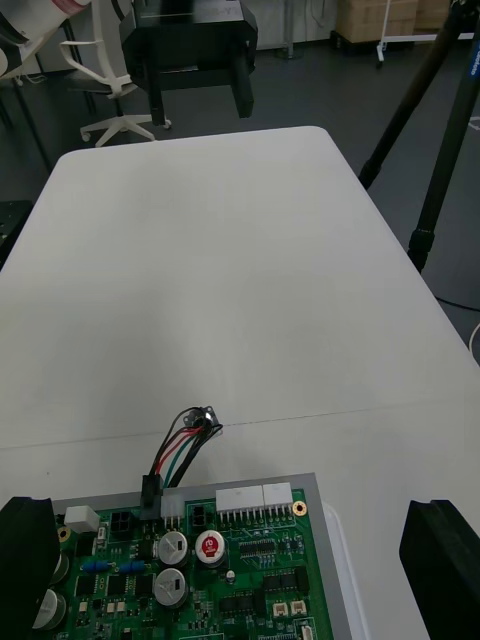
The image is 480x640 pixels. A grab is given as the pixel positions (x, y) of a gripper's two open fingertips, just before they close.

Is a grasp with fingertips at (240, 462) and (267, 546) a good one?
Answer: Yes

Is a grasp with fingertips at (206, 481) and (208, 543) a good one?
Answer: No

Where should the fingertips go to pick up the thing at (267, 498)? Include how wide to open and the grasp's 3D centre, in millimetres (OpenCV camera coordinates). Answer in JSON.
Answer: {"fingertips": [[243, 462], [264, 547]], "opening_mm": 57, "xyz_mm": [12, 122, 264]}

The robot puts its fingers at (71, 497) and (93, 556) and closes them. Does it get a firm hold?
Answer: Yes

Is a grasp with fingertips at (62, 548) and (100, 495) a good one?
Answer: Yes

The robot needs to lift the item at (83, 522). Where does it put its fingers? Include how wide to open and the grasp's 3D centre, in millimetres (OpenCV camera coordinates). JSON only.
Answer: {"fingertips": [[77, 553], [103, 497]], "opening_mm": 35, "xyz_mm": [-95, 134, 257]}

